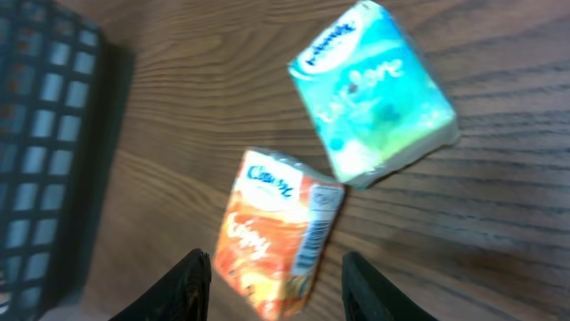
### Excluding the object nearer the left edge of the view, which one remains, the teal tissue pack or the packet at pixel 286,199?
the teal tissue pack

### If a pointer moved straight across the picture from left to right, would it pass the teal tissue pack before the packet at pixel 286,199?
no

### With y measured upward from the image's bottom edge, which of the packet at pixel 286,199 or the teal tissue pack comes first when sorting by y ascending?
the packet

